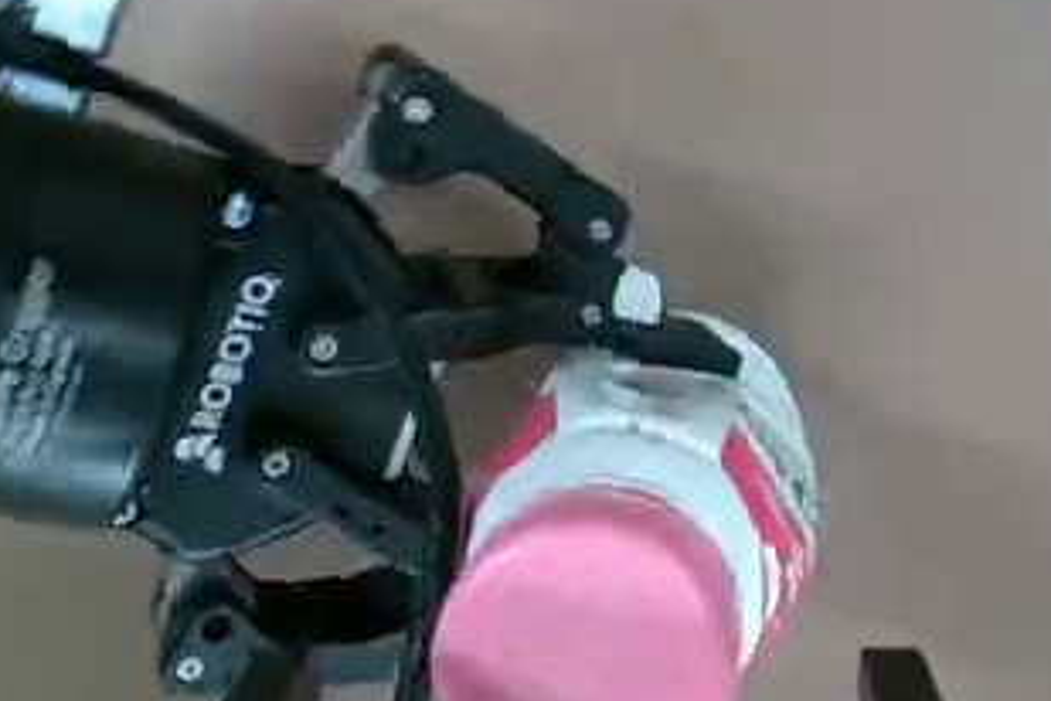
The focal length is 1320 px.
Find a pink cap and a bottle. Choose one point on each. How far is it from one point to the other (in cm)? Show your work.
Pink cap: pixel (586, 648), depth ~ 17.4 cm
Bottle: pixel (641, 542), depth ~ 17.8 cm
Gap across the image ~ 1.5 cm
Depth gap = 17.8 - 17.4 = 0.4 cm
Total distance = sqrt(gap across the image**2 + depth gap**2) = sqrt(1.5**2 + 0.4**2) = 1.6 cm
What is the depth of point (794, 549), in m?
0.254
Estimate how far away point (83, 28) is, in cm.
24.3
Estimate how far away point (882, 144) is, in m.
0.358
